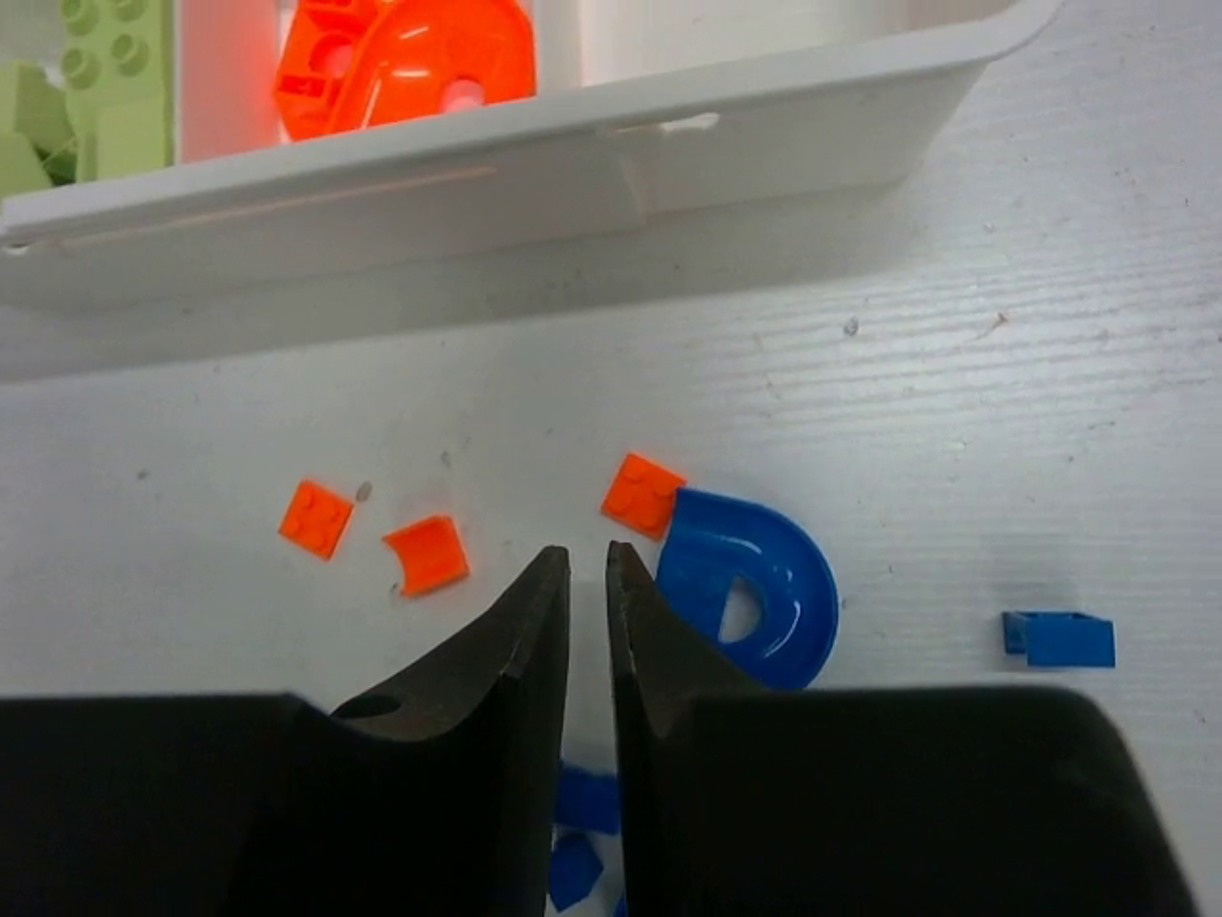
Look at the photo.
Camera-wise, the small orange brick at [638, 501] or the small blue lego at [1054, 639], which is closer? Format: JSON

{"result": "small blue lego"}

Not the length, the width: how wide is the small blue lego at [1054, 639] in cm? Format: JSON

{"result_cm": 1.1}

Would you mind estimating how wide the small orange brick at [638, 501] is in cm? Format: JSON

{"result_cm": 1.6}

